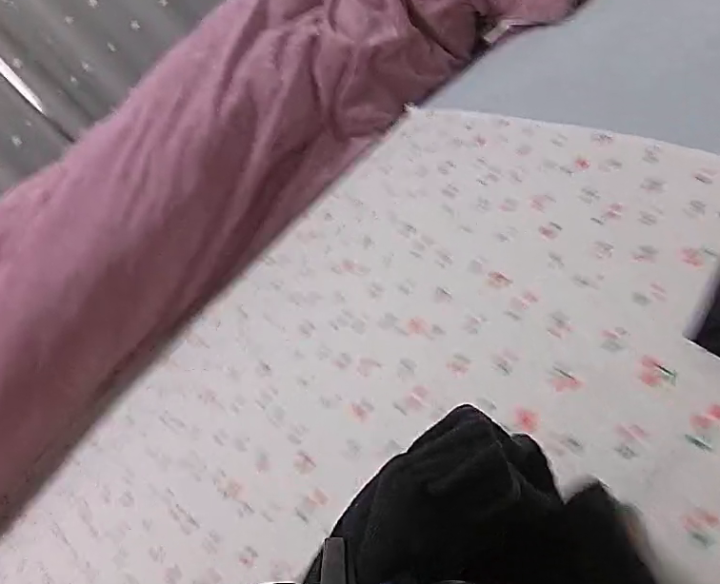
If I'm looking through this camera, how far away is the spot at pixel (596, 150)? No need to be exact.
44 cm
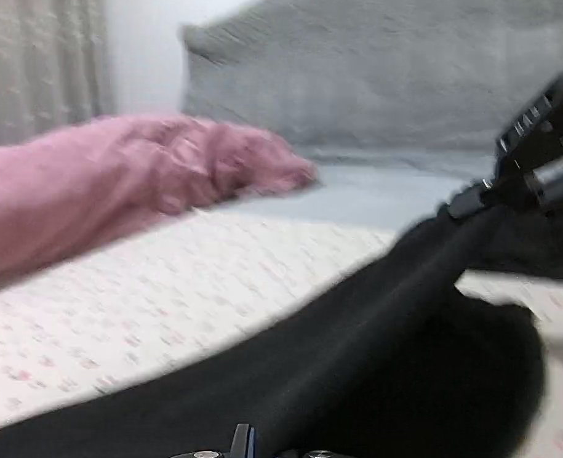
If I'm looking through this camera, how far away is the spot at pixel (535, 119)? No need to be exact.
22 cm
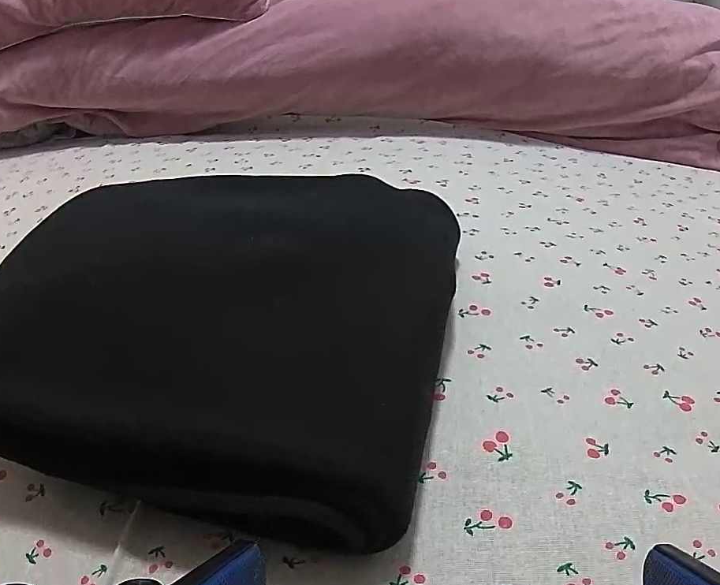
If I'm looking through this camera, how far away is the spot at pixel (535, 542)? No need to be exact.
21 cm
